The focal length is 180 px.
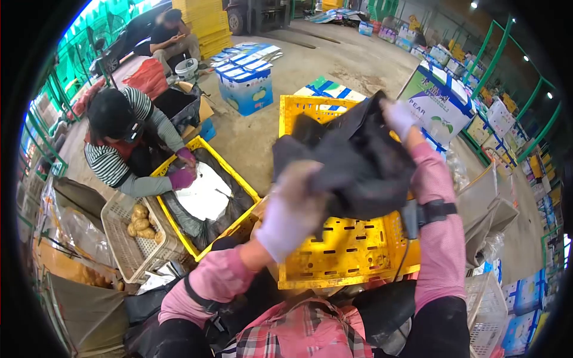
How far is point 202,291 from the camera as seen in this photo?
0.234 m

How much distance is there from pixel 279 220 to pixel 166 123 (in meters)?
0.838

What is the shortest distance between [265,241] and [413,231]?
239mm

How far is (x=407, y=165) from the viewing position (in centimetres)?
24.4

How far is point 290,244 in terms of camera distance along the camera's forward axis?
0.231 m

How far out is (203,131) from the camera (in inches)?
42.48

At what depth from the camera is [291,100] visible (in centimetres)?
58.6

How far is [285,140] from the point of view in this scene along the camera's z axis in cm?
44.7

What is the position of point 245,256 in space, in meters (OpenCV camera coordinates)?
(-0.069, 0.090, 0.242)

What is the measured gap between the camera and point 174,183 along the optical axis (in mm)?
728

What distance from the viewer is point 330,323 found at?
0.849 feet

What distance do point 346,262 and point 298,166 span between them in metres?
0.432

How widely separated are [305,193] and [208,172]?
2.435 ft

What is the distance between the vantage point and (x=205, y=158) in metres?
0.882

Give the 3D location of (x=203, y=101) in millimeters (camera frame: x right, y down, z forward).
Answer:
(-536, -536, 878)

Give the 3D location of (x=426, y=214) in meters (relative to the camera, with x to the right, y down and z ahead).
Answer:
(0.217, 0.036, 0.245)

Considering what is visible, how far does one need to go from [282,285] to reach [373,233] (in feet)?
1.334

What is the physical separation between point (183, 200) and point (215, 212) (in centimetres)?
22.0
